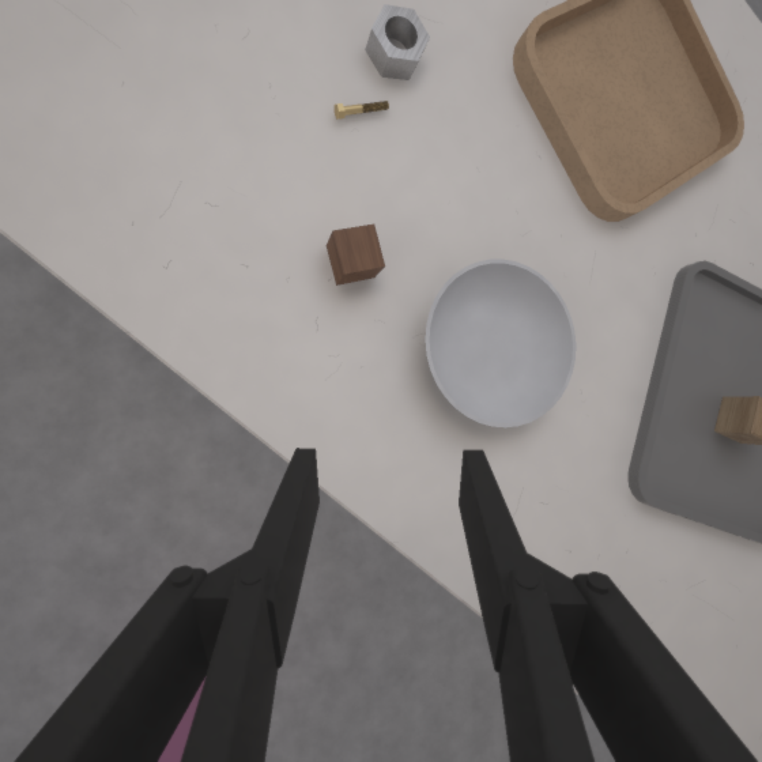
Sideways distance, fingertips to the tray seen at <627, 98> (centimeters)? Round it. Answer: 21 cm right
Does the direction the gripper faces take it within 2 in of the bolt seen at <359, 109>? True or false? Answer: false
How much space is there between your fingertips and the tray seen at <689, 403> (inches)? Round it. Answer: 14 in
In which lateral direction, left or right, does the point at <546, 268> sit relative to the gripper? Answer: right
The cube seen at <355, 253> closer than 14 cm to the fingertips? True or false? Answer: false
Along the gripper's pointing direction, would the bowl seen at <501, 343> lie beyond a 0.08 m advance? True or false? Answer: true
